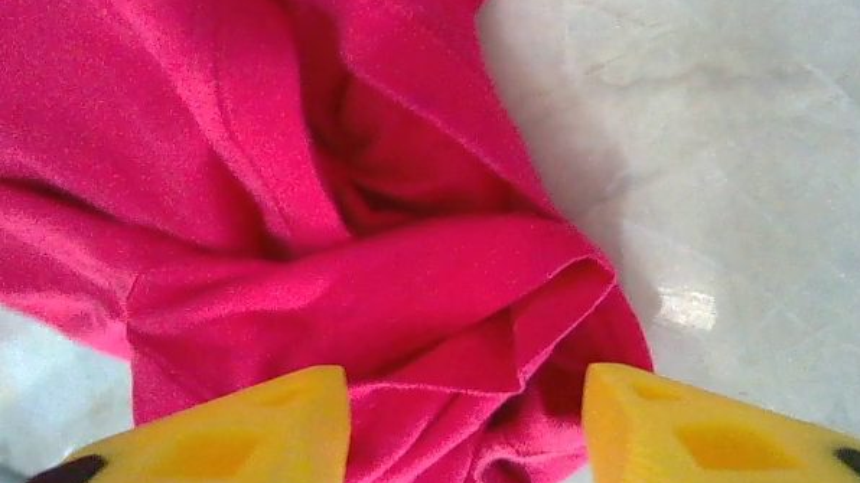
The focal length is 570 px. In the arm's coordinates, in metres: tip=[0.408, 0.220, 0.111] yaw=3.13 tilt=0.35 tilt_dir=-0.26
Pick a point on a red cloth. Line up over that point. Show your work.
Red cloth: pixel (267, 175)
Going straight down, the gripper lands at: (556, 204)
Gap right in the image ≈ -0.082 m
Gap up in the image ≈ 0.008 m
Image right, in the arm's axes = (cos(yaw), sin(yaw)) = (cos(3.13), sin(3.13)) = (-1.000, 0.012)
Image up, in the arm's axes = (-sin(yaw), cos(yaw)) = (-0.012, -1.000)
Move = gap right × image right + gap up × image up = -0.082 × (-1.000, 0.012) + 0.008 × (-0.012, -1.000) = (0.082, -0.009) m
New position = tip + move = (0.408, 0.220) + (0.082, -0.009) = (0.490, 0.211) m
Distance to move = √(0.082² + (-0.009)²) = 0.082 m
Lined up before the move (within 0.02 m)? 0.082 ≥ 0.02, so no
